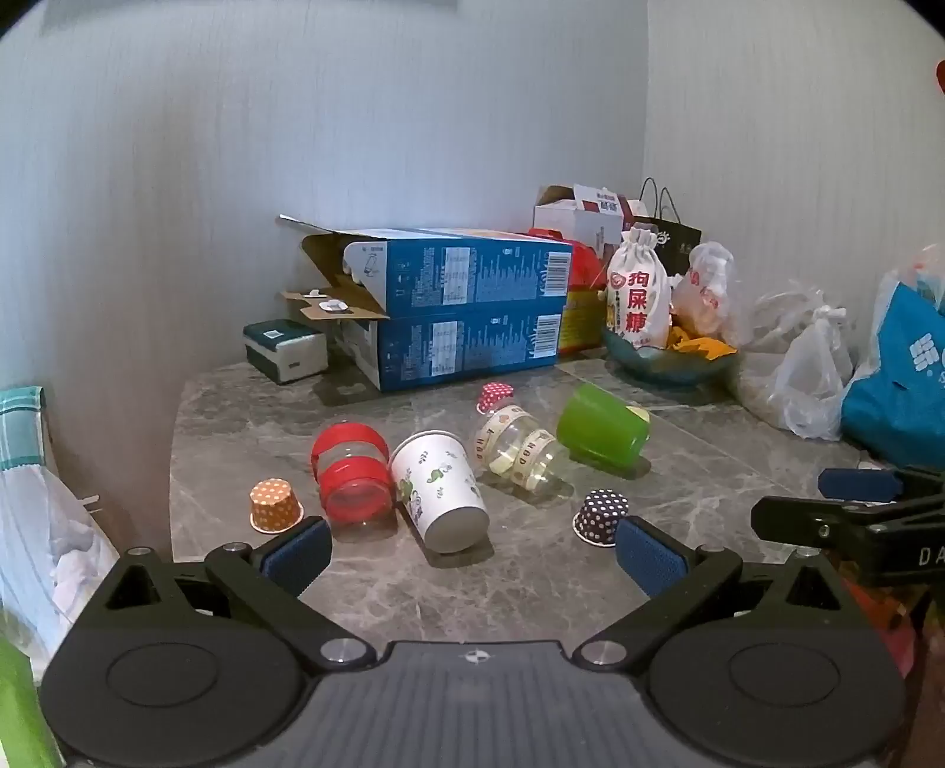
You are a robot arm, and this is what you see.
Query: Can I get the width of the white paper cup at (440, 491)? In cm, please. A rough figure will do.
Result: Maybe 6 centimetres.
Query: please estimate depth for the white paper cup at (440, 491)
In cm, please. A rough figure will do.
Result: 32 centimetres, roughly.
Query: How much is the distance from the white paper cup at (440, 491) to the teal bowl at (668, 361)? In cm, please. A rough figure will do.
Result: My estimate is 45 centimetres.
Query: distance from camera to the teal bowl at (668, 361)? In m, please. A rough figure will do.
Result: Somewhere near 0.61 metres.
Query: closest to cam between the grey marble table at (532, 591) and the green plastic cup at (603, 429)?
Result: That would be the grey marble table.
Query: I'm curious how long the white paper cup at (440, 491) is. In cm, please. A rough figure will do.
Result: Looks like 10 centimetres.
